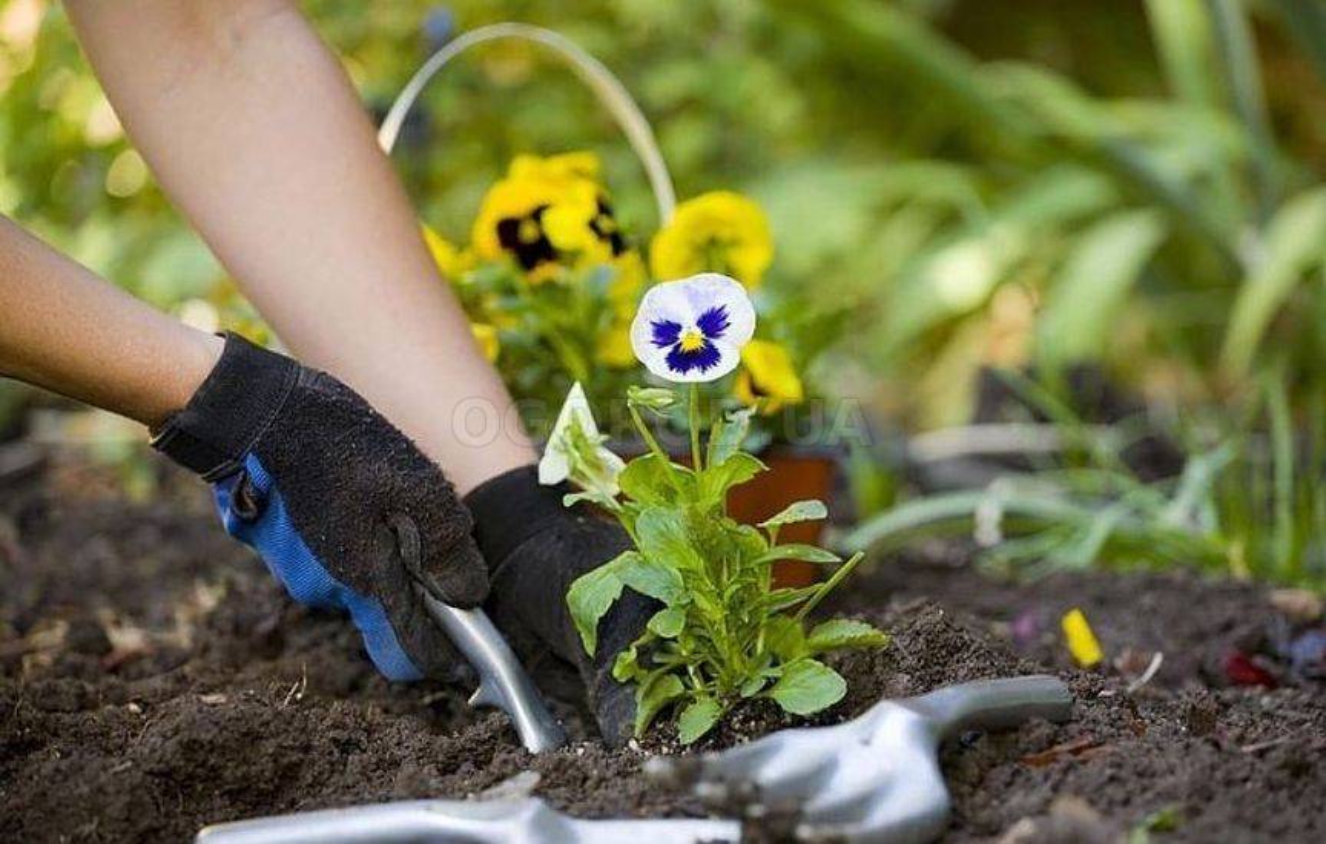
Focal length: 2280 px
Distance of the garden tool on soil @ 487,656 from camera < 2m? yes
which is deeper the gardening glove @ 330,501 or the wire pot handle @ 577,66 the wire pot handle
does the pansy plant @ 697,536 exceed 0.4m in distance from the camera yes
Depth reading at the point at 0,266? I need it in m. approximately 0.875m
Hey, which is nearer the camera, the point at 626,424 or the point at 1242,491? the point at 626,424
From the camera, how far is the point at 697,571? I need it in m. approximately 0.893m
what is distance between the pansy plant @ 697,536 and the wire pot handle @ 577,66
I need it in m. approximately 0.442m
